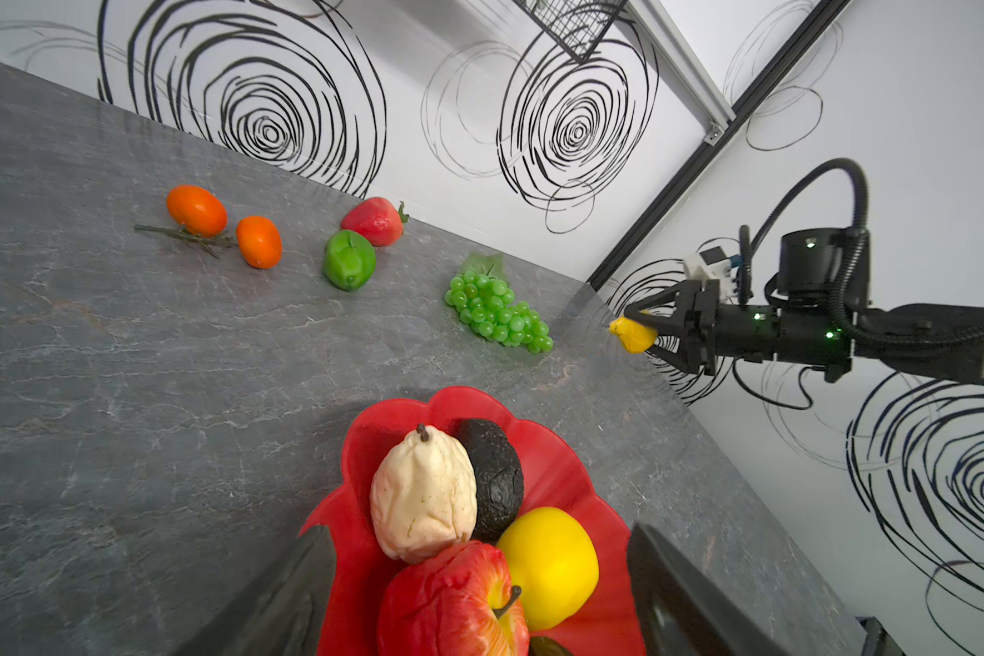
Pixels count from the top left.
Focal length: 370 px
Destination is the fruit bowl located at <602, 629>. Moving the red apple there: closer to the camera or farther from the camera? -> farther
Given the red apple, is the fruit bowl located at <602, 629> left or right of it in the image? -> right
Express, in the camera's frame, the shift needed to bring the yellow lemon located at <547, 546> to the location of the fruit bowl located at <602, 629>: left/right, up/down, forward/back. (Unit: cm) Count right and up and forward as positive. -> +4.4, -6.9, +2.6
